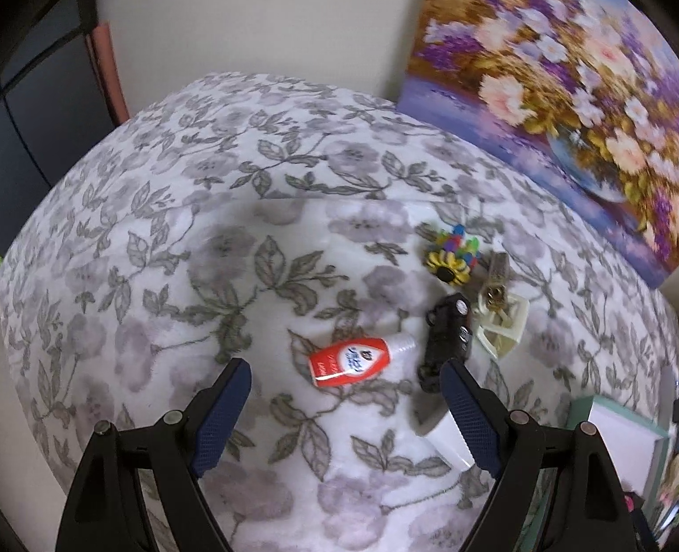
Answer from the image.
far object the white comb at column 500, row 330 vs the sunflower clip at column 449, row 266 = sunflower clip
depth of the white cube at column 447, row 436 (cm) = 13.6
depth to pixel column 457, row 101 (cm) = 30.8
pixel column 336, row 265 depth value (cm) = 22.2
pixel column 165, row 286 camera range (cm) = 20.2
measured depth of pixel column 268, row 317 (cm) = 19.6
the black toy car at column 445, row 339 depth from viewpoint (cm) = 17.1
